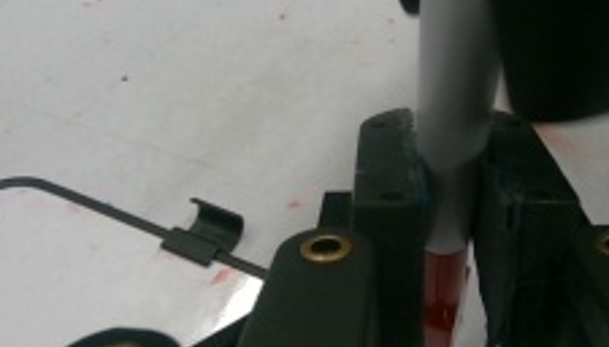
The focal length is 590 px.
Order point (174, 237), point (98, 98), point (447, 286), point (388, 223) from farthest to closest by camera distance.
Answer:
point (98, 98) → point (174, 237) → point (447, 286) → point (388, 223)

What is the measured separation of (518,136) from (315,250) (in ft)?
0.14

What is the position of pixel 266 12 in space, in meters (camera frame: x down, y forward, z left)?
(-0.068, 0.259, 0.015)

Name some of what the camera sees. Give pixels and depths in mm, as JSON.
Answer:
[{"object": "white marker", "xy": [450, 131], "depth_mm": 85}]

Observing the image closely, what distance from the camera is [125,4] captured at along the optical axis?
10.55 inches

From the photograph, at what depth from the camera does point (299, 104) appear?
0.720 feet

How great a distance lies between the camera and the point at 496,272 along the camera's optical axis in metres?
0.08

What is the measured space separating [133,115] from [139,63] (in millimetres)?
29

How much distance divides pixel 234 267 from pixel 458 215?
3.58 inches

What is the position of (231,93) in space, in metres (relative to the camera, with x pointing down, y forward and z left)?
(-0.029, 0.226, 0.026)

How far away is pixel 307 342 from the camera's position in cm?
5.9

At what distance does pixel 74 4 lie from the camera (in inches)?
10.63

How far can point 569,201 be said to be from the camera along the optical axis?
72mm

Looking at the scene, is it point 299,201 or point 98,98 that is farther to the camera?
point 98,98

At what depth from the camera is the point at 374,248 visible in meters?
0.07

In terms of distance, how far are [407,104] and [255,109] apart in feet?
0.18

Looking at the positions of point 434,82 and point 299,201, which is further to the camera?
point 299,201

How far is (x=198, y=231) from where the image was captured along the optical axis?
0.18m
